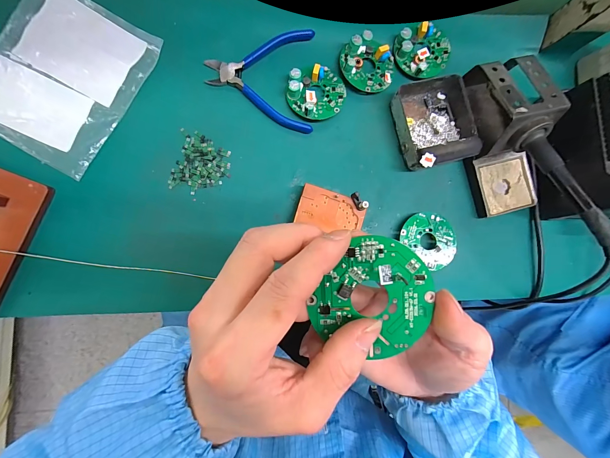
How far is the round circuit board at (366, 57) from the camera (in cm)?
30.4
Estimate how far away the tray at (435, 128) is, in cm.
30.4
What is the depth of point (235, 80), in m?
0.29
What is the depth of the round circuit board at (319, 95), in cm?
29.5
